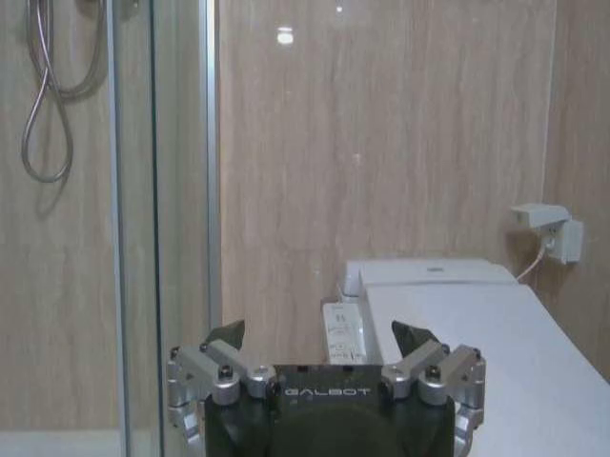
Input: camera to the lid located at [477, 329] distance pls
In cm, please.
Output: 62.3 cm.
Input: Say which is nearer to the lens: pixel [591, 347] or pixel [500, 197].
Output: Pixel [591, 347].
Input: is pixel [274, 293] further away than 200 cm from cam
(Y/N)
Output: N.
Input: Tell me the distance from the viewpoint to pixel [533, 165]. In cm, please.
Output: 103.4 cm.
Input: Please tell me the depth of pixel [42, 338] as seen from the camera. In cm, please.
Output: 96.2 cm.
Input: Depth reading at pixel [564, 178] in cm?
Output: 96.4 cm.
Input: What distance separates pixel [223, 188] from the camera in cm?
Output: 99.2 cm.
